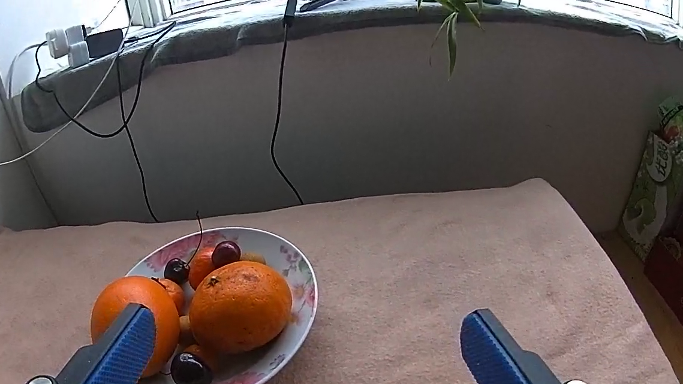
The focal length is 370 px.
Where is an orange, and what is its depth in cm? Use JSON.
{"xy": [241, 306], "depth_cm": 22.1}
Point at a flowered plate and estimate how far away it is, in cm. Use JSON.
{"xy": [244, 374], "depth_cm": 22.4}
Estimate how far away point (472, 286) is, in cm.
27.8
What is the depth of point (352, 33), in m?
0.431
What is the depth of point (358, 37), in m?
0.434
